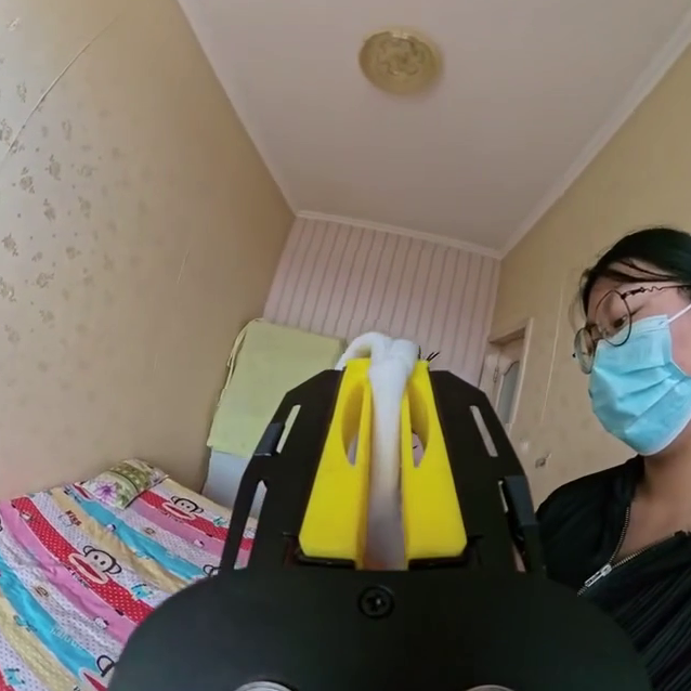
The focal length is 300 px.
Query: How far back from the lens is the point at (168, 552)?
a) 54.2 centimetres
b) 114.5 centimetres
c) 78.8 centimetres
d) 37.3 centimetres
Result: b) 114.5 centimetres
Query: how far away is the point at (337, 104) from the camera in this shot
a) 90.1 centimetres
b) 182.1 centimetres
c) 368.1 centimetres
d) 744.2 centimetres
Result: b) 182.1 centimetres
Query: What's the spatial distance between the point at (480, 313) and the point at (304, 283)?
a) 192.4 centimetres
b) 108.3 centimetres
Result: a) 192.4 centimetres
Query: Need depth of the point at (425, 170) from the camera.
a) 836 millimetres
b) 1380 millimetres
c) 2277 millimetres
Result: c) 2277 millimetres
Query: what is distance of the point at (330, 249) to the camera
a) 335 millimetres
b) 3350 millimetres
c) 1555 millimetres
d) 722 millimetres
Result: b) 3350 millimetres
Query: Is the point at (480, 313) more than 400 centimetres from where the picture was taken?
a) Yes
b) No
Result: b) No
